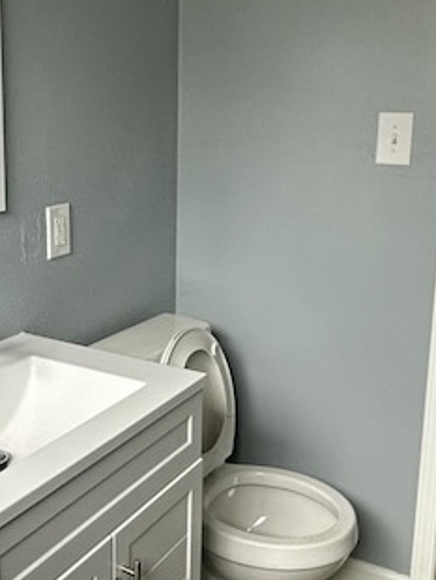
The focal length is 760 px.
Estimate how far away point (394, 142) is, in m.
1.940
